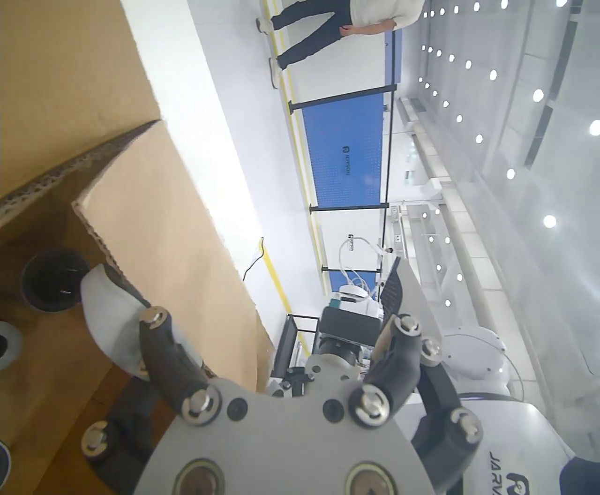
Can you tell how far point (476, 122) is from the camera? 13.2 feet
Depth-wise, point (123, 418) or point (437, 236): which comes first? Point (123, 418)
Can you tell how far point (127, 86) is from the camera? 0.4 feet
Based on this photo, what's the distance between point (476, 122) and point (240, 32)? 15.4 feet
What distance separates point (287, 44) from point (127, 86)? 9.3 feet
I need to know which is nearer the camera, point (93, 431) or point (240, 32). Point (93, 431)
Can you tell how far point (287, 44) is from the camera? 7.1 feet
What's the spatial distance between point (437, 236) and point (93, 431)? 18.6 feet
